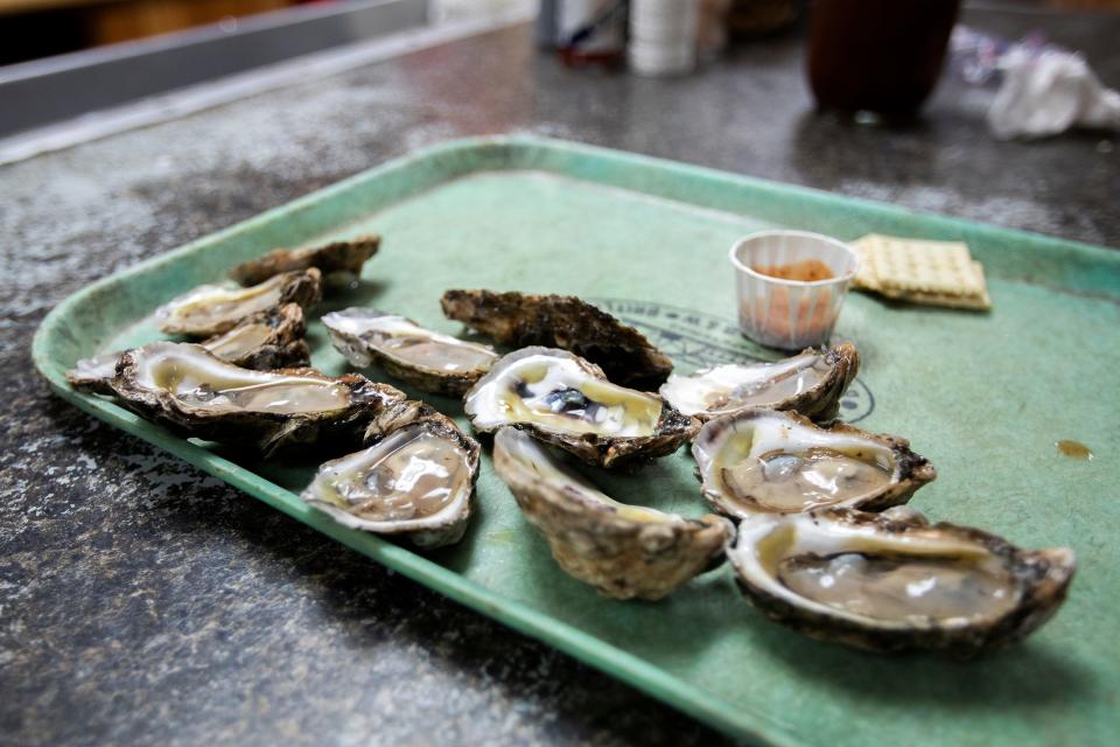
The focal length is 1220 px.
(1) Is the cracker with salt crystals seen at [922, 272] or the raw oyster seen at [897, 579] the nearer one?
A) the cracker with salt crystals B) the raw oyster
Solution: B
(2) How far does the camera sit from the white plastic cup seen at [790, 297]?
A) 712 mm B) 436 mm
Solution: B
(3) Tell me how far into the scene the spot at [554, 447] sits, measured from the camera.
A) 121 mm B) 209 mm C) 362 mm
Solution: C
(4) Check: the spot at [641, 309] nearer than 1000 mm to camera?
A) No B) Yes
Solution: B
